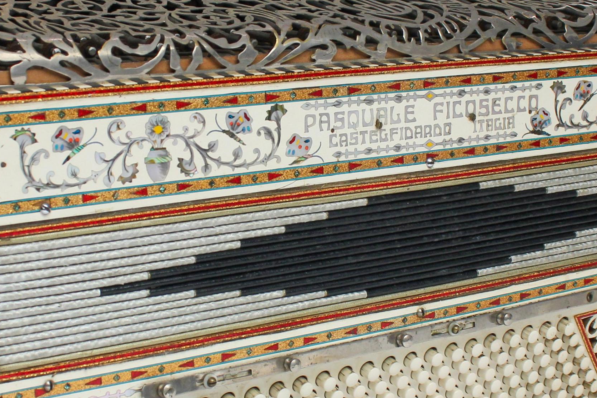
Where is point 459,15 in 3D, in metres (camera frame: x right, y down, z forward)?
(0.22, -0.25, 1.44)

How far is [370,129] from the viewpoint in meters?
1.35

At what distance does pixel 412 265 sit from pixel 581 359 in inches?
16.3

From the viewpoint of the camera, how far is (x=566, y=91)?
60.5 inches

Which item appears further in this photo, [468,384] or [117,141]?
[468,384]

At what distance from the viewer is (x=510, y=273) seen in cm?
155

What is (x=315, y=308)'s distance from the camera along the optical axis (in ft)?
4.46

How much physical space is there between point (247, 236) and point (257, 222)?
2cm

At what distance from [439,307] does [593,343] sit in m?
0.36

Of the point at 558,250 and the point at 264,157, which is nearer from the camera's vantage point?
the point at 264,157

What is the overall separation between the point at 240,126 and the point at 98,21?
0.20 meters

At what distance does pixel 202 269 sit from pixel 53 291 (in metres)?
0.19

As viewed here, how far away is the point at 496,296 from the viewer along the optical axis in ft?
5.04

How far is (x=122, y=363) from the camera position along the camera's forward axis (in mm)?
1217

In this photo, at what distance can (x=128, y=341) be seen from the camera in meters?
1.22

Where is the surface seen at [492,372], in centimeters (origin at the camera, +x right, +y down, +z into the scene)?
(28, 25, 158)

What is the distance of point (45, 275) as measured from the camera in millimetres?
1137

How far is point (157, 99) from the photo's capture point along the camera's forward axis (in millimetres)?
1185

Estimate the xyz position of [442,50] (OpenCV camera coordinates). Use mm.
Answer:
(189, -195, 1403)

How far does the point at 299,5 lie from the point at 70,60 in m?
0.36

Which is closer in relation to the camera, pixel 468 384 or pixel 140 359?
pixel 140 359
